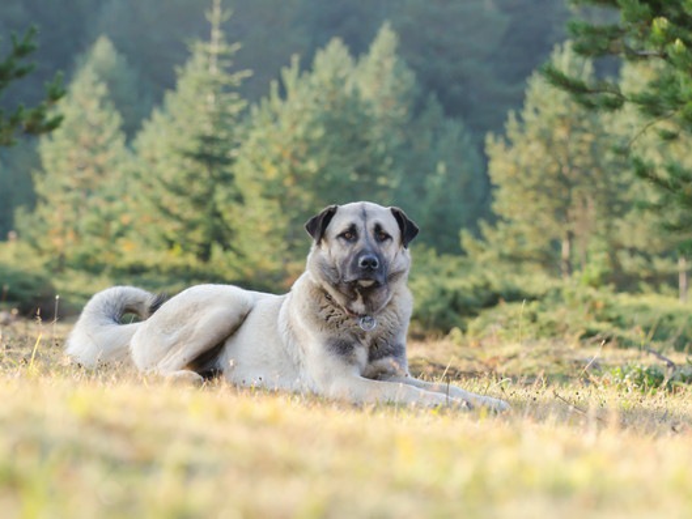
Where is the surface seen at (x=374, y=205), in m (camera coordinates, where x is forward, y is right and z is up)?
(6.55, 0.21, 0.39)

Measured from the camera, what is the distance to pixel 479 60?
5687 cm

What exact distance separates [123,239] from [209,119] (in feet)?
19.5

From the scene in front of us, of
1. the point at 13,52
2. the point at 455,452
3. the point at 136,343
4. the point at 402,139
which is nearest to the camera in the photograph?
the point at 455,452

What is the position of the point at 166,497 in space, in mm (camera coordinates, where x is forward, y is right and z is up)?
(2415, -481, -639)

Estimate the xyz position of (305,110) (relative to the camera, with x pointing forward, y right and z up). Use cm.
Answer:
(3114, -141, 518)

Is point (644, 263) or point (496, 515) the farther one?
point (644, 263)

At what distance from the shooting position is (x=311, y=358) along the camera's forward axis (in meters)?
6.30

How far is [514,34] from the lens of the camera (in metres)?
58.4

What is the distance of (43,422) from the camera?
10.1ft

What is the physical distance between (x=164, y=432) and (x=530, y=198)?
98.2 ft

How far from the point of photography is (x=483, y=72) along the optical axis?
55552 millimetres

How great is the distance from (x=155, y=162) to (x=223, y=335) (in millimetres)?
29496

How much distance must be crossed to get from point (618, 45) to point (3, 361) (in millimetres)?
7539

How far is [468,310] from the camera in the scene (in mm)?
16745

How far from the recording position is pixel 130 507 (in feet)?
7.95

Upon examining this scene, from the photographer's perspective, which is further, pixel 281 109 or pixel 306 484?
pixel 281 109

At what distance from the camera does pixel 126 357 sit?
24.8ft

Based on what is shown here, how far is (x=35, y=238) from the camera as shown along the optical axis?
35.6 metres

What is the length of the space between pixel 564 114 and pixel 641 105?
2231cm

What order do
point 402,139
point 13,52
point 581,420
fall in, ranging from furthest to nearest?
point 402,139
point 13,52
point 581,420

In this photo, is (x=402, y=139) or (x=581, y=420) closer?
(x=581, y=420)

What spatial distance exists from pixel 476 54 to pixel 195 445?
56885 millimetres
